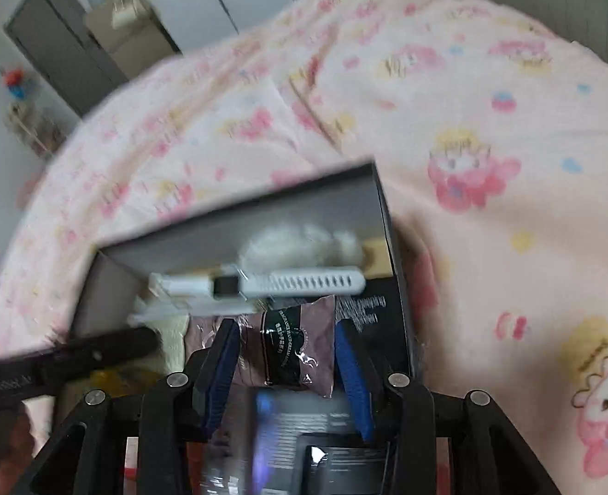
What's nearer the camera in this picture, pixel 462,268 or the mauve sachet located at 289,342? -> the mauve sachet located at 289,342
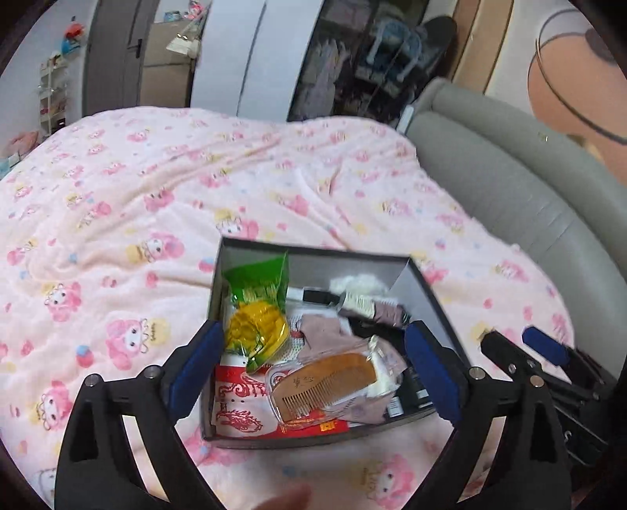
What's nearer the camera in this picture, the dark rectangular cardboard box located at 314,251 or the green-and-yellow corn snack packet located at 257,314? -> the green-and-yellow corn snack packet
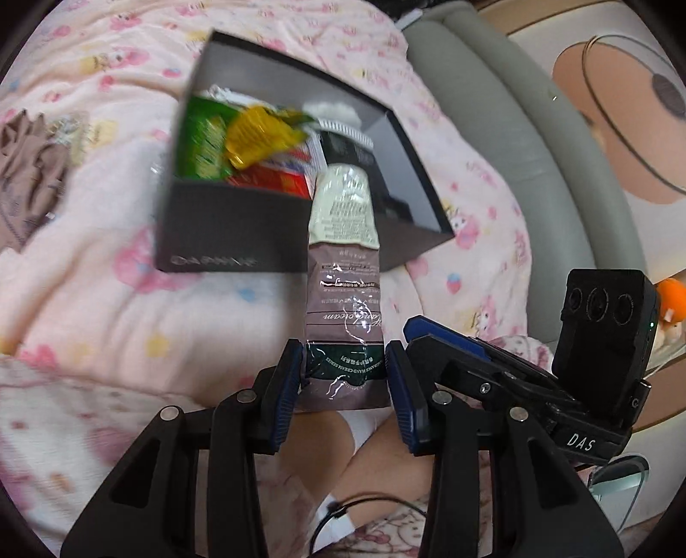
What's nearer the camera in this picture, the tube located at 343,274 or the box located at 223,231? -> the tube
